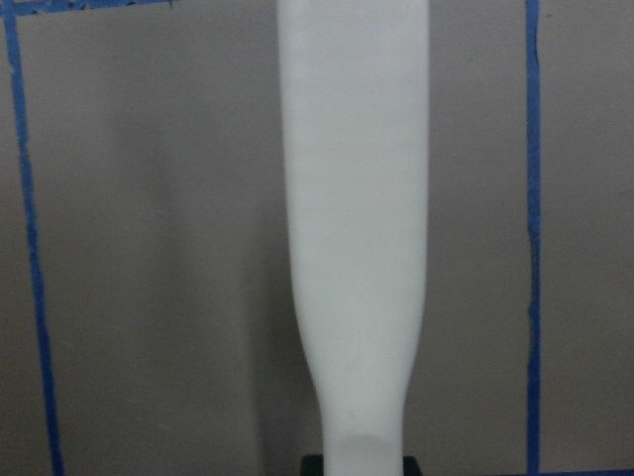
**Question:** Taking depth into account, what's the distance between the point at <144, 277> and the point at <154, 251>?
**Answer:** 23 millimeters

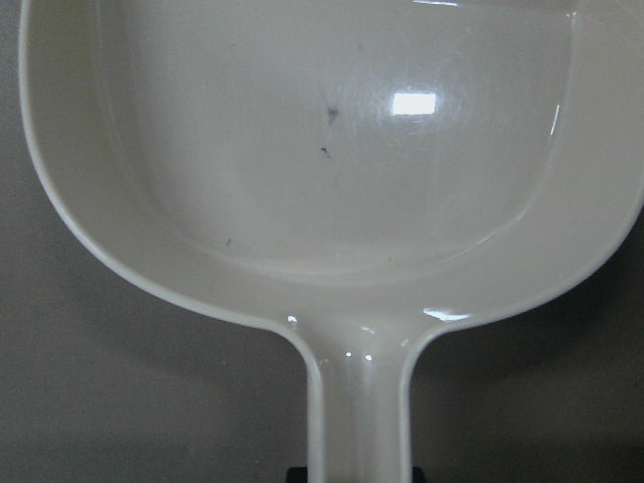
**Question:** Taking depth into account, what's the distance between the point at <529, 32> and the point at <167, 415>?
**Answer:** 238 millimeters

